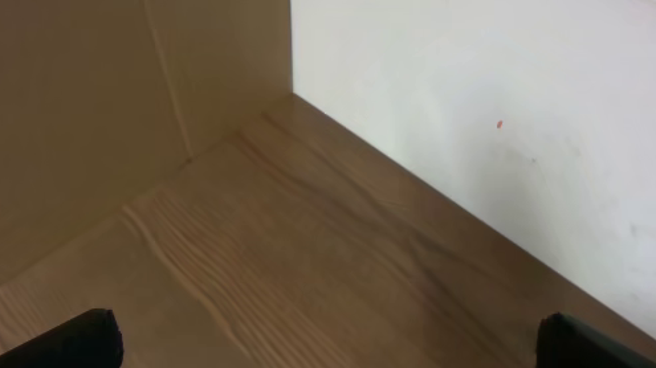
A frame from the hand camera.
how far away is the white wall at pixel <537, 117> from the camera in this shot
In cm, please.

47.5 cm

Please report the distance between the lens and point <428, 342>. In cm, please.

51.9 cm

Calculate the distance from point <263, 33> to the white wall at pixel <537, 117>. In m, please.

0.398 m

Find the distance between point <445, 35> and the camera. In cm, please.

49.8 cm

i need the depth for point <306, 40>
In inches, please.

26.7 in

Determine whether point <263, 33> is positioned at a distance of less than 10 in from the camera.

No

